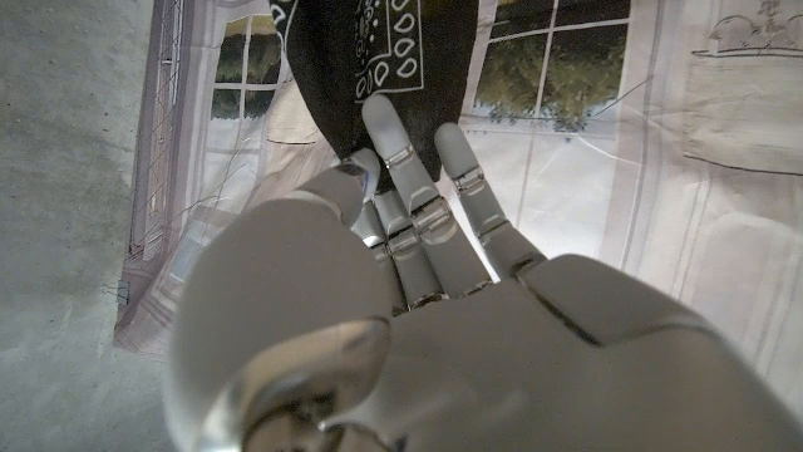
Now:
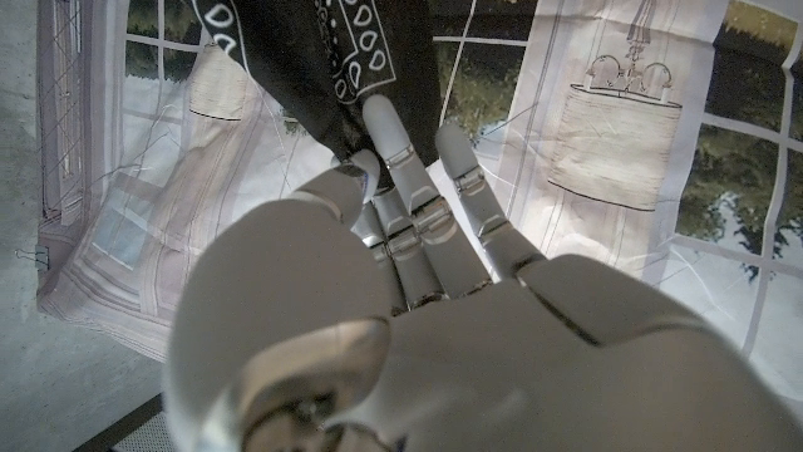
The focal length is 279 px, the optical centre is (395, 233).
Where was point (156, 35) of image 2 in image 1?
[240, 81]
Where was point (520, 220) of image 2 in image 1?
[654, 202]
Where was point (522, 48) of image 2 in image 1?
[623, 25]
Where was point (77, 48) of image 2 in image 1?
[173, 101]
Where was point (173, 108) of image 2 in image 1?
[252, 140]
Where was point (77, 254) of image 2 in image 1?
[154, 286]
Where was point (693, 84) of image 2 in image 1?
out of view
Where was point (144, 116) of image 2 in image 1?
[224, 152]
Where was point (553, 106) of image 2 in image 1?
[674, 76]
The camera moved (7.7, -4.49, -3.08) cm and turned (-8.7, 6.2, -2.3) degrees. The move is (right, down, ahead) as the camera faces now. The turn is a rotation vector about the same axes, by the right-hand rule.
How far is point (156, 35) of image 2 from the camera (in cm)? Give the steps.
Same point in image 1: (240, 81)
Lens distortion: small, but non-square pixels can throw off triangulation
Depth ≈ 50.5 cm
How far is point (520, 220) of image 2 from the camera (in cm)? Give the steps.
Same point in image 1: (654, 202)
Lens distortion: small
With the camera's turn undone = (654, 202) rotated by (8.7, -6.2, 2.3) degrees = (610, 172)
Disparity in x = 610 - 520 = 90 px
Pixels from centre = 610 - 395 = 215 px
Depth = (focal length · move right - pixels from centre · move ahead) / disparity = (279 · 7.7 - 215 · (-3.08)) / 90 = (2148.3 - (-662.2)) / 90 = 2810.5 / 90 = 31.2 cm
